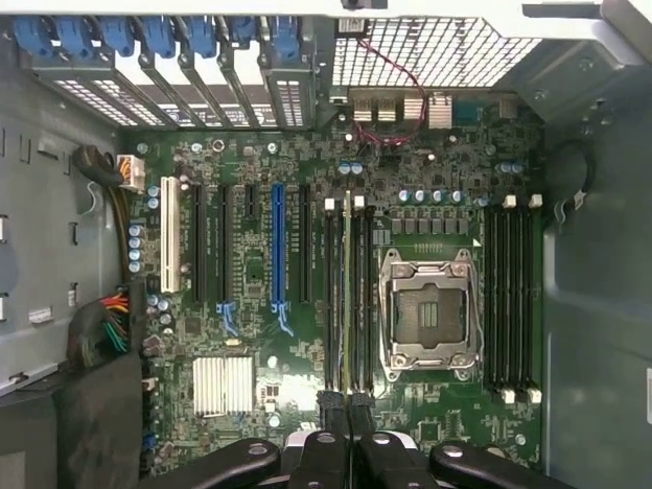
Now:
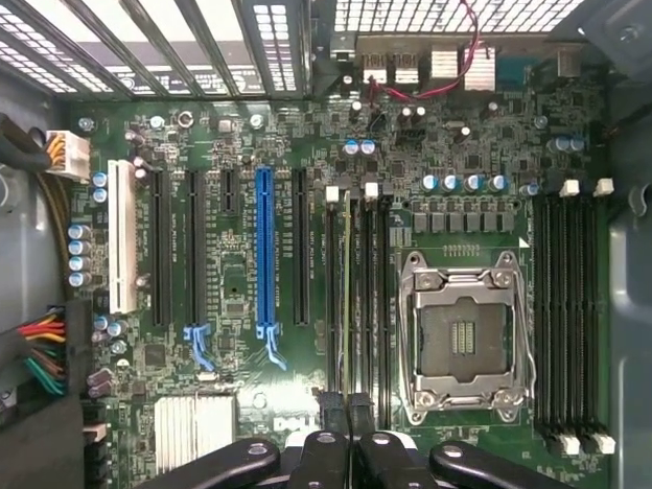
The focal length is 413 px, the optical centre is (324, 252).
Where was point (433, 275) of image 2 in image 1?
[405, 266]
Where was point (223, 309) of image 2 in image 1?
[245, 291]
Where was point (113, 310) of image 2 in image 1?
[163, 290]
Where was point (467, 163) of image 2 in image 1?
[433, 181]
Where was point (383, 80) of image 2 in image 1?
[369, 119]
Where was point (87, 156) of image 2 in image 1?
[143, 173]
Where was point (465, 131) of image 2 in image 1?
[431, 157]
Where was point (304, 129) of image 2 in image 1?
[309, 153]
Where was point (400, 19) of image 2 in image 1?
[380, 77]
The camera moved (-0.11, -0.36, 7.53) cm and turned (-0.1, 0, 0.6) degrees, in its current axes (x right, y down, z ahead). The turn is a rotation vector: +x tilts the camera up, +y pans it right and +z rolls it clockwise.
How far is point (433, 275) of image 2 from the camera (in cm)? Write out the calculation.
Same point in image 1: (405, 266)
Lens distortion: small
With the camera's turn undone = (405, 266) rotated by (0.1, 0, -0.6) degrees = (405, 264)
Disparity in x = 405 - 433 = -28 px
Pixels from centre = 405 - 324 = 81 px
Depth = (focal length · move right - pixels from centre · move ahead) / disparity = (413 · (-0.11) - 81 · 7.53) / (-28) = (-45.43 - 609.93) / (-28) = -655.36 / (-28) = 23.4 cm
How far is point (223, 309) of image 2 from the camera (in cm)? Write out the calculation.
Same point in image 1: (245, 291)
Lens distortion: small
With the camera's turn undone = (245, 291) rotated by (0.1, 0, -0.6) degrees = (245, 291)
Disparity in x = 245 - 223 = 22 px
Pixels from centre = 245 - 324 = -79 px
Depth = (focal length · move right - pixels from centre · move ahead) / disparity = (413 · (-0.11) - (-79) · 7.53) / 22 = (-45.43 - (-594.87)) / 22 = 549.44 / 22 = 25.0 cm
